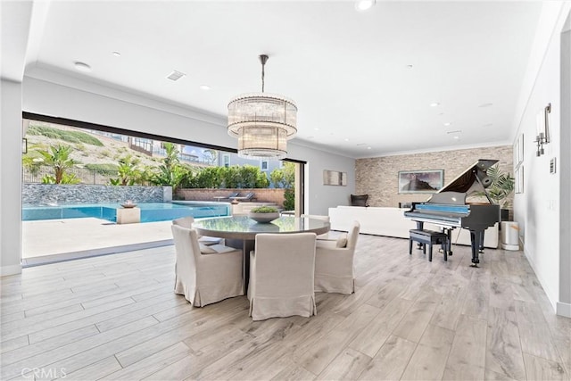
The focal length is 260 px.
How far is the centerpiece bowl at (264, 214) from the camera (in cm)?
315.4
